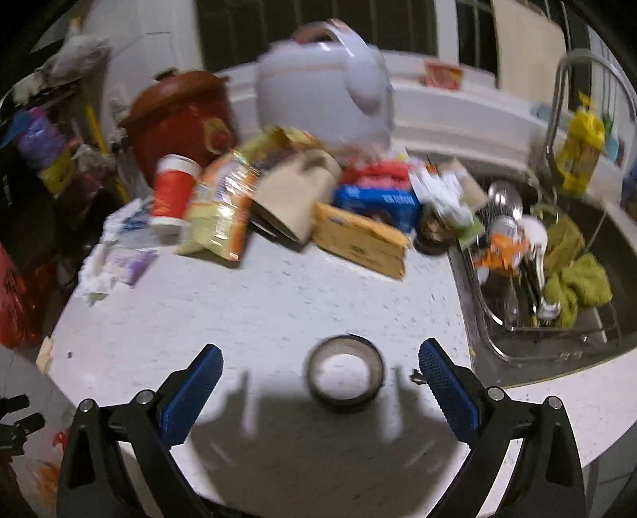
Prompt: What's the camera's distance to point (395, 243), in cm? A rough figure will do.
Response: 18

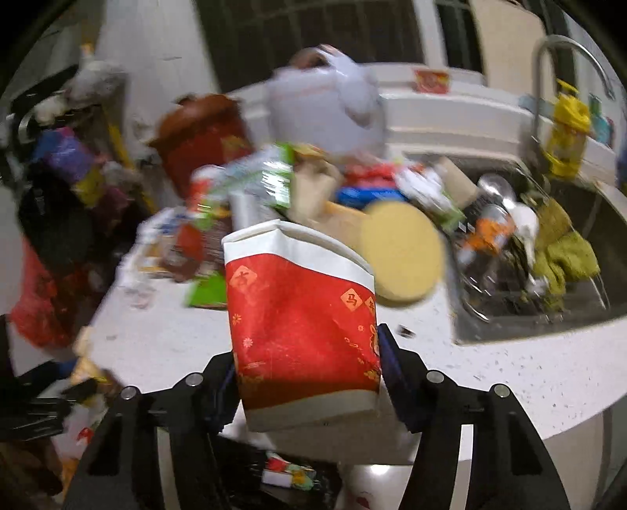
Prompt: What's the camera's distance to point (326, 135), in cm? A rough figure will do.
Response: 32

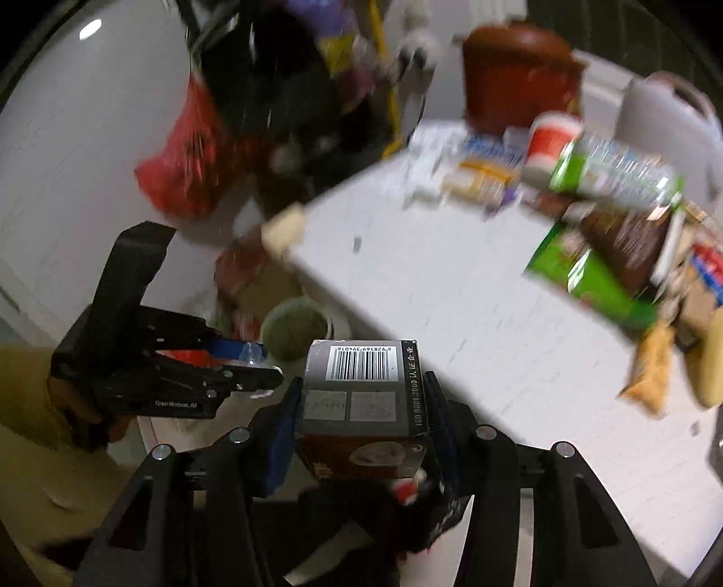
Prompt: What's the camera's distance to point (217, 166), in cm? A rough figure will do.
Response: 80

